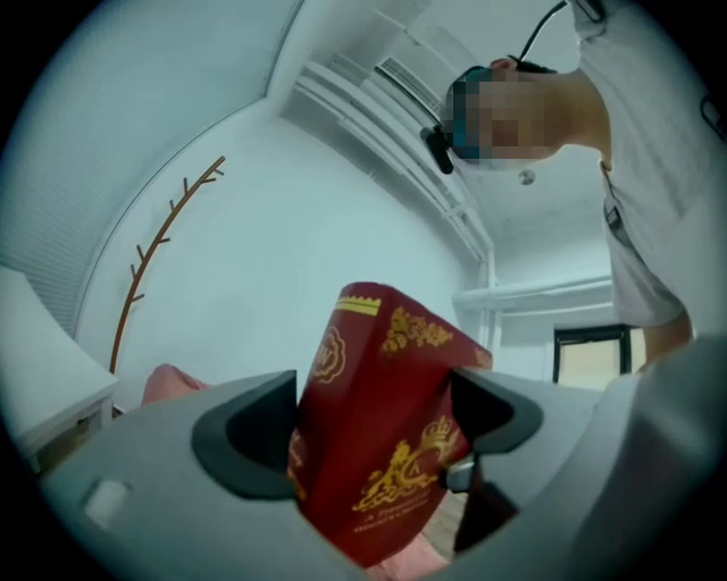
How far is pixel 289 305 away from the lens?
1002mm

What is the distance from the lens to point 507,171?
147.0 cm

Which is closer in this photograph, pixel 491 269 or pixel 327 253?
pixel 327 253

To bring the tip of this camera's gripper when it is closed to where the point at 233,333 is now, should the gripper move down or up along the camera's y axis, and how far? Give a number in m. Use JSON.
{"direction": "down", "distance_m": 0.192}

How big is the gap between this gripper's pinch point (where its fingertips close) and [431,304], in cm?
181.6

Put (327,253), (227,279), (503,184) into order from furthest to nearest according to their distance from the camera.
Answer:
1. (503,184)
2. (327,253)
3. (227,279)

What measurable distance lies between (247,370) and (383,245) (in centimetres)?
138.1

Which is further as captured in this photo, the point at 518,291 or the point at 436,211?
the point at 436,211

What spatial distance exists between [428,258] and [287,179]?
1583mm

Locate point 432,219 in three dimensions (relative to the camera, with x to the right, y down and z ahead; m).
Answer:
(0.831, -0.905, 2.045)

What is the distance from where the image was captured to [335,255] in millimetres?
1226

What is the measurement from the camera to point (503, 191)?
169.5cm

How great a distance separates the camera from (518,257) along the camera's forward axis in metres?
1.80

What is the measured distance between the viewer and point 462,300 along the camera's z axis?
6.347 feet

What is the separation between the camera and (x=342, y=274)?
4.057ft

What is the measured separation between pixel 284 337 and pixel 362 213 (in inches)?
45.55

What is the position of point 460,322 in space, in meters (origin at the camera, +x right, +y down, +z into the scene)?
(1.253, 0.452, 2.128)

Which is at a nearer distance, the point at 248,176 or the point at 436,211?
the point at 248,176

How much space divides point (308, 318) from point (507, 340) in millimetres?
2156

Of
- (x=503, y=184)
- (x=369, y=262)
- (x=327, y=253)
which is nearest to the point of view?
(x=327, y=253)

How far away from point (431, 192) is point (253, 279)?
176.6 cm

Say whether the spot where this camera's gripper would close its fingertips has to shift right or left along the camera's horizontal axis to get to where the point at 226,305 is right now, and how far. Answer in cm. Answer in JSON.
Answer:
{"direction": "left", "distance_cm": 79.8}

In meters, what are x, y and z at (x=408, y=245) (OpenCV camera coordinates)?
(0.416, -0.450, 1.699)

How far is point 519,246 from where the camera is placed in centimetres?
183.3

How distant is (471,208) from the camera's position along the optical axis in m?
1.58

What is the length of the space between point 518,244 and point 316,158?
2.63 meters

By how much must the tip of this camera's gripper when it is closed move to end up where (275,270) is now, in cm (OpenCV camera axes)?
(-57.8, -17.0, 87.0)
